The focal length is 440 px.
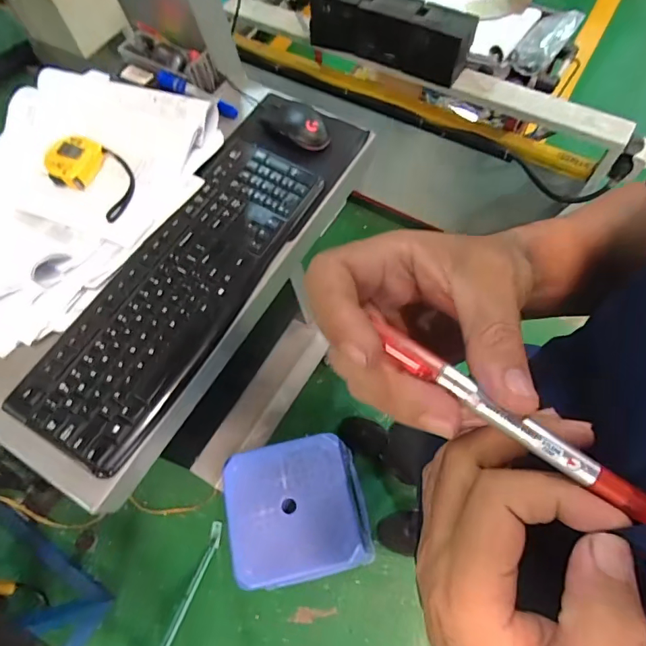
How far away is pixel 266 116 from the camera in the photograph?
648 millimetres

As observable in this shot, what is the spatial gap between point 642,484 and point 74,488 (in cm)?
48.7

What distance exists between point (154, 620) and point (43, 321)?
121.5 centimetres

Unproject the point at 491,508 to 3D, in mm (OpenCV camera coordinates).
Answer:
(62, 69, 162)

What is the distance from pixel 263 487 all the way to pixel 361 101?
115.4 cm

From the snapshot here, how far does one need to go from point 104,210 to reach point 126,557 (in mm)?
1235

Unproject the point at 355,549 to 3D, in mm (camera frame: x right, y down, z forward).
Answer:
(65, 459, 885)

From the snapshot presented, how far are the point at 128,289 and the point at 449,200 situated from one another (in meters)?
1.32

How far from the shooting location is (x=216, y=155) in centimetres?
62.6

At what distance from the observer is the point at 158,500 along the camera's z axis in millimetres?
1427

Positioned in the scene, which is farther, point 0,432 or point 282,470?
point 282,470

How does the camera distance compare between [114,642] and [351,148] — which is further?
[114,642]

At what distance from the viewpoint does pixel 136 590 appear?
1338 mm

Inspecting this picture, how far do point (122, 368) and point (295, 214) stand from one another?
0.910 ft

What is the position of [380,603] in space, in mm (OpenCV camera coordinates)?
(168, 817, 1273)

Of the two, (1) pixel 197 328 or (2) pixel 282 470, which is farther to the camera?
(2) pixel 282 470

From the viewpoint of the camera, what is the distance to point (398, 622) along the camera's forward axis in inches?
49.26

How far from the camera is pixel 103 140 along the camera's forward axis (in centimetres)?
60.6

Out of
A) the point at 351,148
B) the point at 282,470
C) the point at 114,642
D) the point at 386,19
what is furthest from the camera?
the point at 114,642

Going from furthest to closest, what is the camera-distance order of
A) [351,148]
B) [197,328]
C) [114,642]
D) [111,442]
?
[114,642], [351,148], [197,328], [111,442]

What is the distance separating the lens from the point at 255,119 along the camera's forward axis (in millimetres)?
665

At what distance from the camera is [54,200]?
0.58 metres

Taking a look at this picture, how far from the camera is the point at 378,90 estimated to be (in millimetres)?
1342
